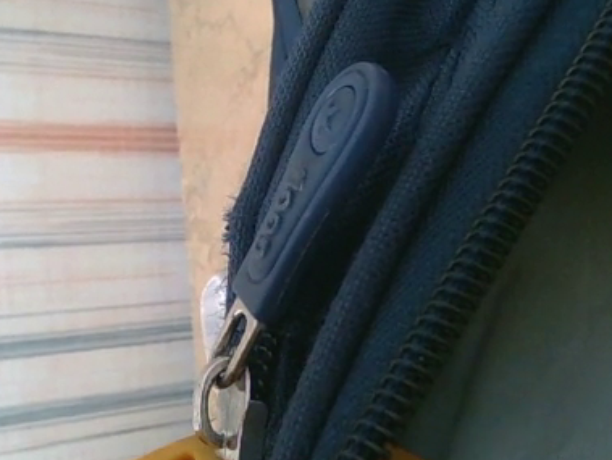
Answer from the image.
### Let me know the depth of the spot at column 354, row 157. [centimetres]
around 6.9 centimetres

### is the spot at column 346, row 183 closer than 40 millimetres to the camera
no

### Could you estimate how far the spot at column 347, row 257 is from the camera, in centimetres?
around 7.2 centimetres

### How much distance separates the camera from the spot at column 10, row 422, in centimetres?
around 63.3 centimetres

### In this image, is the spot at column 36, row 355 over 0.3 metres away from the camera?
yes

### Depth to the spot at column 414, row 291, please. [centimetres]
around 6.4 centimetres

